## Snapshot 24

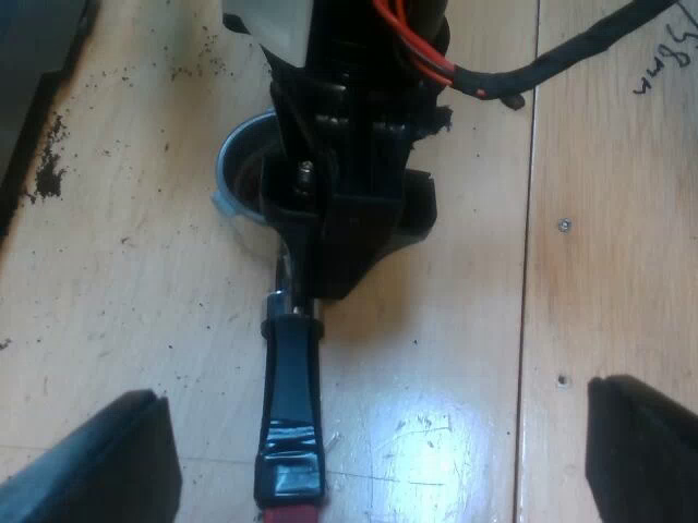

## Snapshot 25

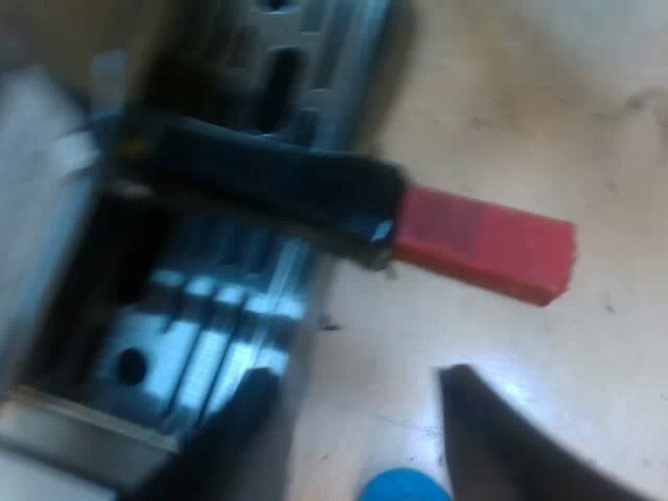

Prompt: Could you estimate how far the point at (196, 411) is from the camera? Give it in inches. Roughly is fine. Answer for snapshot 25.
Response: 12 in

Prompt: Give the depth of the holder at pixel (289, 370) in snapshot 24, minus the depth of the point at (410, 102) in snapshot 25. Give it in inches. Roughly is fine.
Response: -5 in

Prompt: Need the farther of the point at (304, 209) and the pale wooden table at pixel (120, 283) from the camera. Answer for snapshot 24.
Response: The pale wooden table at pixel (120, 283)

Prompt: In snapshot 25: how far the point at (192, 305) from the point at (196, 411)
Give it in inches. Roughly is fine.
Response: 2 in

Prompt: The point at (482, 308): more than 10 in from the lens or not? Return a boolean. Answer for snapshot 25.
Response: True

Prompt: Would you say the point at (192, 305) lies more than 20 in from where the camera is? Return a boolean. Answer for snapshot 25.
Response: False

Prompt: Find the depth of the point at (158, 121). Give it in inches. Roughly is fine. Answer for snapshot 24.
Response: 13 in

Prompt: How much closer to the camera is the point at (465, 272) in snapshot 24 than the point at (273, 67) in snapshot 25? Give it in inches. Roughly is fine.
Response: 2 in

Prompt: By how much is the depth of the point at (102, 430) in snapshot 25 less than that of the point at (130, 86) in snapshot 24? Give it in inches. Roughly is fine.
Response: 2 in

